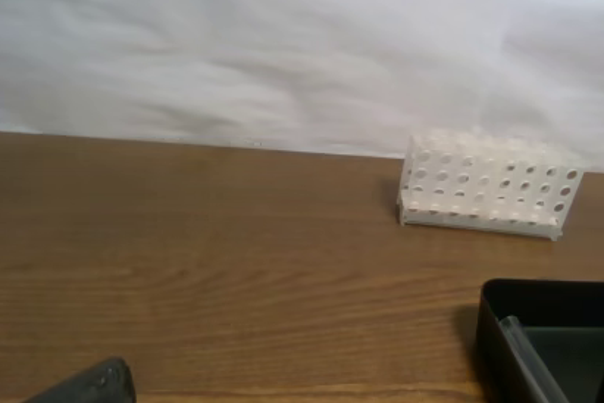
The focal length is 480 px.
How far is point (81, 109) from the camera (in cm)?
57.7
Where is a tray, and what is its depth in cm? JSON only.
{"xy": [493, 333], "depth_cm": 33.3}
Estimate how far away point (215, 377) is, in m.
0.310
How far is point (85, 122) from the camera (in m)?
0.586
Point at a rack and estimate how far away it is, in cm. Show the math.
Location: (490, 184)
Opposite edges: (402, 174), (575, 193)
Size in the image = √((575 - 402)² + (193 - 174)²) = 174 px
Physical size ≈ 18.5 cm
Depth = focal length · physical size / size in the image = 480 · 18.5 / 174 = 51.0 cm
